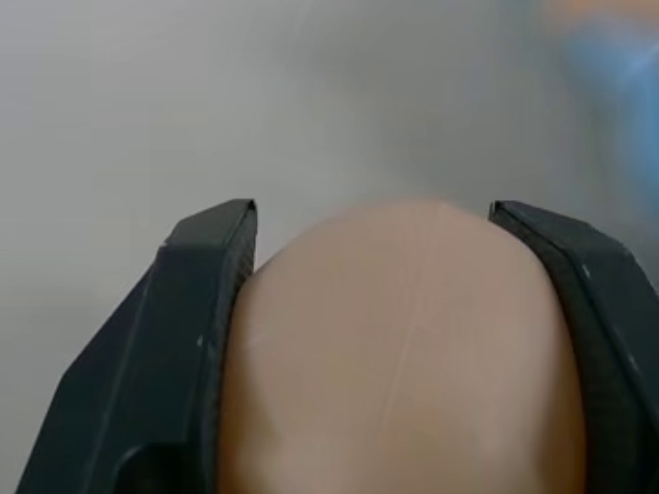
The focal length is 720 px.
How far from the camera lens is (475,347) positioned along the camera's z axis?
0.069m

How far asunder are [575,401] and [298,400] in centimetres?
2.6

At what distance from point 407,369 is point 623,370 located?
0.019 m

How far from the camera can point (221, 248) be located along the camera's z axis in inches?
3.00

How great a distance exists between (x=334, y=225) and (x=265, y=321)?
0.015 meters

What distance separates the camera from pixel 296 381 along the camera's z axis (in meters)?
0.069

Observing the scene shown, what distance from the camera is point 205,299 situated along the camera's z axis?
0.069 metres

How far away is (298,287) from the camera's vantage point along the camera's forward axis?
0.251 ft

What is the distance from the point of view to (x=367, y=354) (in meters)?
0.070

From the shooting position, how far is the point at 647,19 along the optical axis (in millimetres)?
131

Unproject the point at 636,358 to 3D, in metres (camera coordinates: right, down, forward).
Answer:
(0.027, 0.010, 0.064)

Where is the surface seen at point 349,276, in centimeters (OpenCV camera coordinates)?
(0.2, 0.3, 7.6)

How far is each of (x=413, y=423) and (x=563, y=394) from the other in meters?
0.015

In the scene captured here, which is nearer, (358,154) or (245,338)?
(245,338)

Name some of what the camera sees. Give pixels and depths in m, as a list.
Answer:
- tan egg (398, 416): 0.066 m

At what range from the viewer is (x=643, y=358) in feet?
0.209

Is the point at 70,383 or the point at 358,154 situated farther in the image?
the point at 358,154
